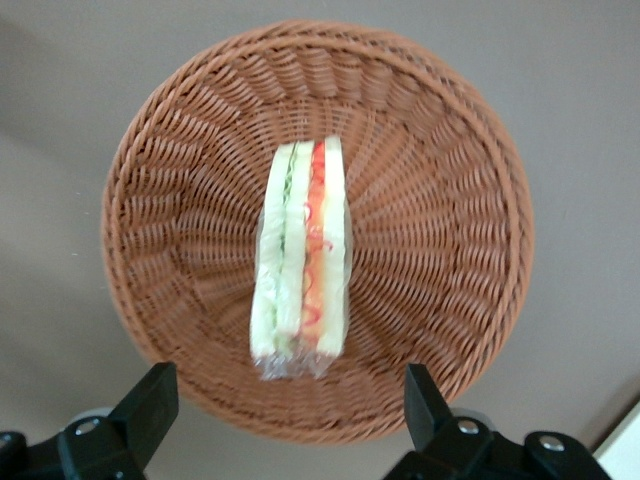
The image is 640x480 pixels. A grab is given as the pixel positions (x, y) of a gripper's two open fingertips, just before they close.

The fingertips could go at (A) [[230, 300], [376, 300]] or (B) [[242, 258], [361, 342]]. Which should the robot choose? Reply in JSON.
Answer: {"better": "A", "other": "slips"}

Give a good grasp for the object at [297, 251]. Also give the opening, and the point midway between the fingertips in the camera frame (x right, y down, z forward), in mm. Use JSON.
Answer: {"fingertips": [[242, 277], [357, 291]], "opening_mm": 66, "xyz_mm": [-13, 22, 220]}

